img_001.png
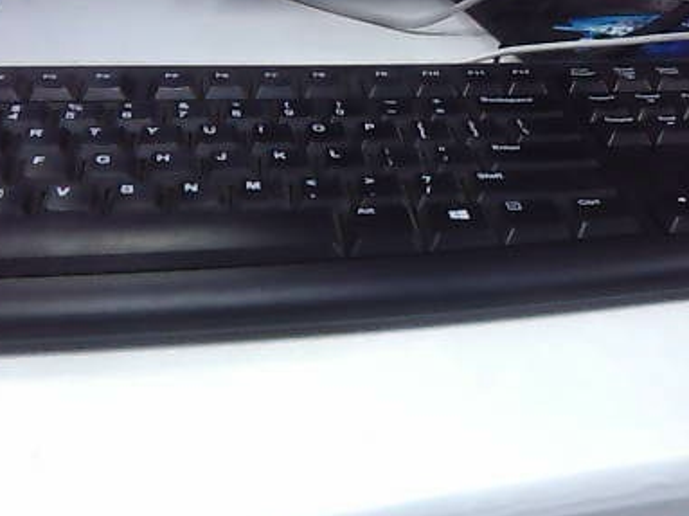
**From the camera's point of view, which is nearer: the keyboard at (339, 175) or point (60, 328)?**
Point (60, 328).

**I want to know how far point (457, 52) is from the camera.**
42.3 centimeters.

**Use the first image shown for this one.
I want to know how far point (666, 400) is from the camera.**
21.7 centimeters.

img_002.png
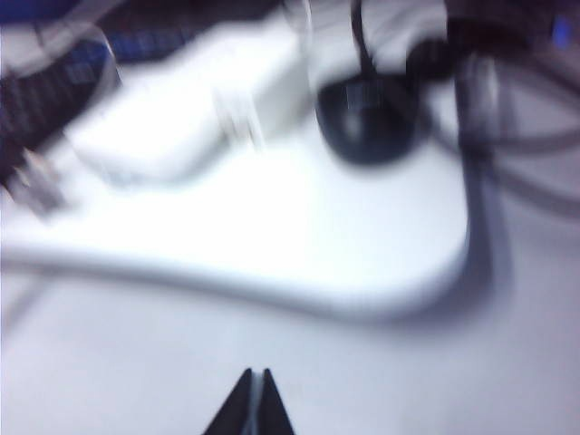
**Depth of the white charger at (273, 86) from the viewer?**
26.3 centimeters.

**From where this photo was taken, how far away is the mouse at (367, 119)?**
22.7 centimeters.

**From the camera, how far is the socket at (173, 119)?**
27.1 centimeters.

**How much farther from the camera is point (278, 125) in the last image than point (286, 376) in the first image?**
5.2 centimeters.

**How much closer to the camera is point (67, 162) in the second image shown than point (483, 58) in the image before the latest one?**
9.7 centimeters.

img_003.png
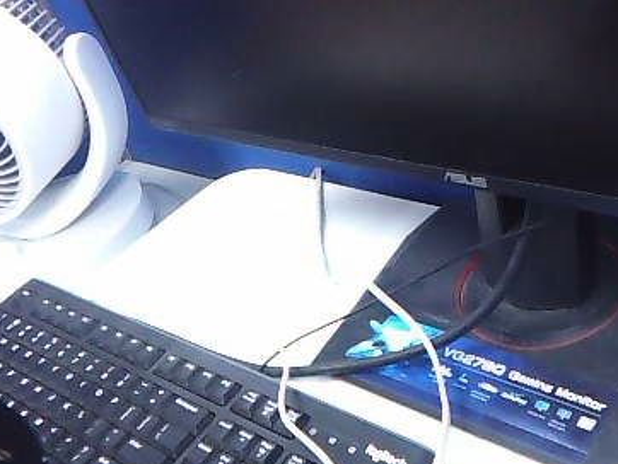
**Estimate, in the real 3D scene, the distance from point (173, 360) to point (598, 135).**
35.2 centimeters.

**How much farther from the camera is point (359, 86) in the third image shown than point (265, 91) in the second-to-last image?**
18.8 centimeters.

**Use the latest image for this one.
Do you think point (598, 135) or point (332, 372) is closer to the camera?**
Point (598, 135).

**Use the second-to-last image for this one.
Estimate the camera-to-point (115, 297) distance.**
26.8 centimeters.

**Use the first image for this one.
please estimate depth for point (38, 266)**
23.8 centimeters.

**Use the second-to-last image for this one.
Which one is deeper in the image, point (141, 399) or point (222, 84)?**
Point (222, 84).

